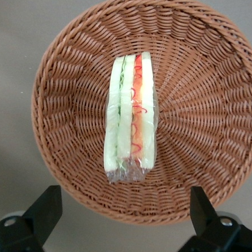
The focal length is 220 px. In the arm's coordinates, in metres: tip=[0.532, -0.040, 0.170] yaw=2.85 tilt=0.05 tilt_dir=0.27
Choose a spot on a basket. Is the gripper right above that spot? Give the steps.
Basket: pixel (209, 116)
Spot straight below the gripper: (132, 167)
Offset right in the image ~ 0.099 m
Offset up in the image ~ 0.026 m
Image right, in the arm's axes = (cos(yaw), sin(yaw)) = (cos(2.85), sin(2.85)) = (-0.958, 0.287)
Image up, in the arm's axes = (-sin(yaw), cos(yaw)) = (-0.287, -0.958)
Move = offset right * image right + offset up * image up = 0.099 * (-0.958, 0.287) + 0.026 * (-0.287, -0.958) = (-0.102, 0.004) m
Target = tip + move = (0.532, -0.040) + (-0.102, 0.004) = (0.430, -0.036) m
Length of the move = sqrt((-0.102)**2 + 0.004**2) = 0.102 m
Lined up (within 0.02 m)? 0.102 >= 0.02, so no
